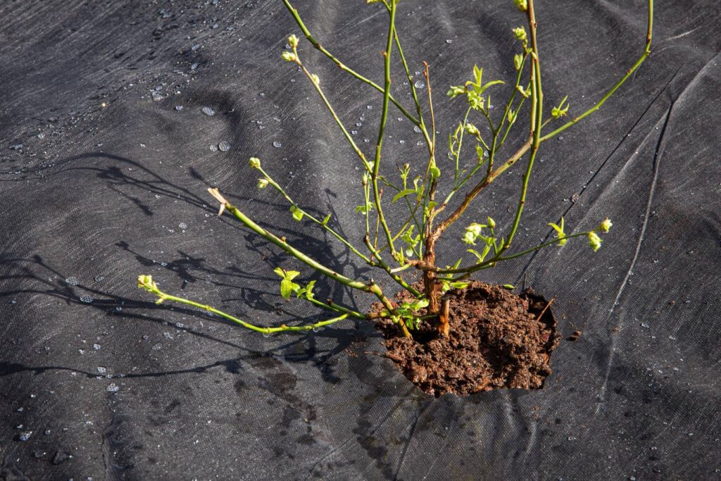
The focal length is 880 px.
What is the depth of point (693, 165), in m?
1.10
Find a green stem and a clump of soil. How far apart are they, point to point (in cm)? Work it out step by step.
Green stem: pixel (240, 321), depth ≈ 82.8 cm
Clump of soil: pixel (479, 343), depth ≈ 95.5 cm
Offset across the image ≈ 24.3 cm
Depth offset = 95.5 − 82.8 = 12.7 cm
Total distance = √(offset across the image² + depth offset²) = √(24.3² + 12.7²) = 27.4 cm
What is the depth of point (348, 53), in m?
1.24
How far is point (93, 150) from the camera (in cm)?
109.7
